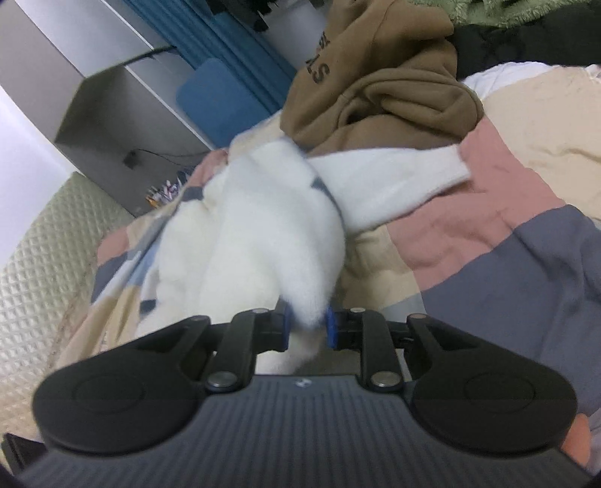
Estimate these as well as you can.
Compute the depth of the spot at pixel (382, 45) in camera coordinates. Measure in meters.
0.334 m
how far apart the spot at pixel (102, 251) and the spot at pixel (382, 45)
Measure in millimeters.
1101 mm
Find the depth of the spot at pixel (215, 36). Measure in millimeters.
1691 mm
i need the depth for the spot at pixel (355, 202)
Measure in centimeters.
29.4 cm
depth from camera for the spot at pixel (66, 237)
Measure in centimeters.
90.7 cm
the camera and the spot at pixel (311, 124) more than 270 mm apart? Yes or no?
yes
